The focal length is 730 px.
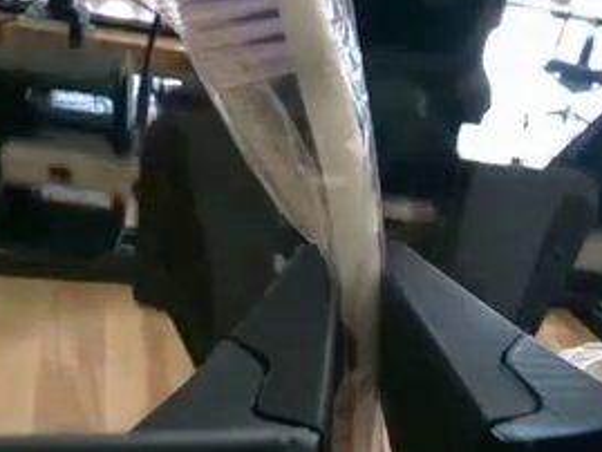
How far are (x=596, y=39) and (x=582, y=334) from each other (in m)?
4.05

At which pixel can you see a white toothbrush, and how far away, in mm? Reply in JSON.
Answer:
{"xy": [254, 10], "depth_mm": 98}

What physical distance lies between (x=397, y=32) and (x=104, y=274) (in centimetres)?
46.6

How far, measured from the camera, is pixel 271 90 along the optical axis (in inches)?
3.99

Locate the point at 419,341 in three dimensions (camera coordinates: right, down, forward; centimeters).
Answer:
(1.3, 1.2, 8.0)

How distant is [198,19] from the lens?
100mm

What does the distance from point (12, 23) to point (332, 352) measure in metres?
1.52

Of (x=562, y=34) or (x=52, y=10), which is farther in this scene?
(x=562, y=34)

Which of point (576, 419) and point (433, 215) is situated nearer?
point (576, 419)

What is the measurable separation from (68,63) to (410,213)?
0.287 ft

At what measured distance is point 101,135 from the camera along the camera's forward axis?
178 mm

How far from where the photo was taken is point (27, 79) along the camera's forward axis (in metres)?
0.16

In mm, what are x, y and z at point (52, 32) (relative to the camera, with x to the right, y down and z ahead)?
(-496, -387, 1422)

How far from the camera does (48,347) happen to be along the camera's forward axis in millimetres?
503

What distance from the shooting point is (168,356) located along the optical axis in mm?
525

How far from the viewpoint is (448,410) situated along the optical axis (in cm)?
7.2

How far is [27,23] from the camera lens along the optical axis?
143.4cm

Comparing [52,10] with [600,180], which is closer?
[600,180]
